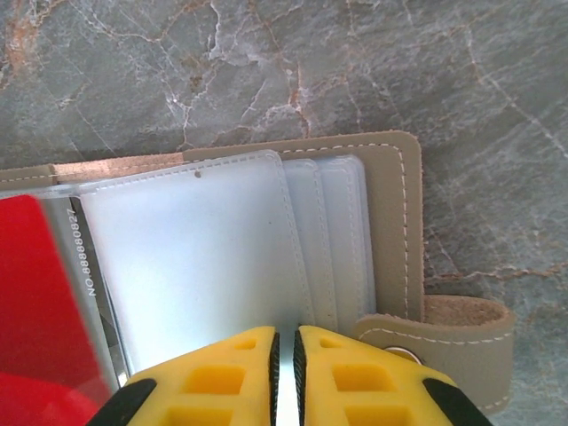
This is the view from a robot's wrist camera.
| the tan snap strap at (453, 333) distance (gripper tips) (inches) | 1.7 |
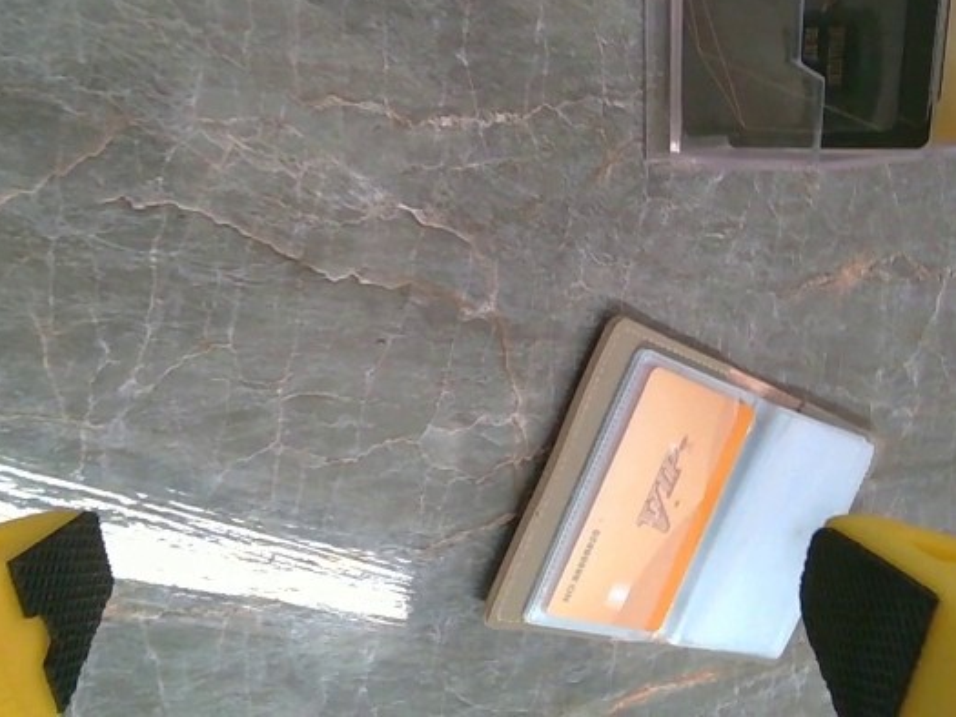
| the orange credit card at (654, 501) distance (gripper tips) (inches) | 6.5 |
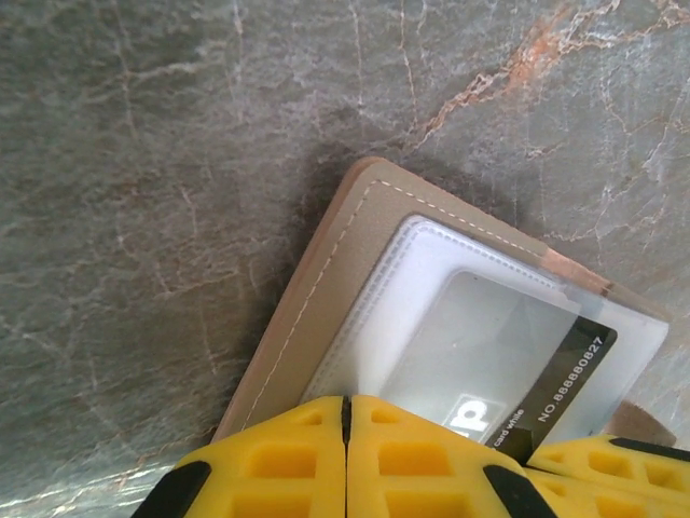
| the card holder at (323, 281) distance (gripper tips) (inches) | 1.4 |
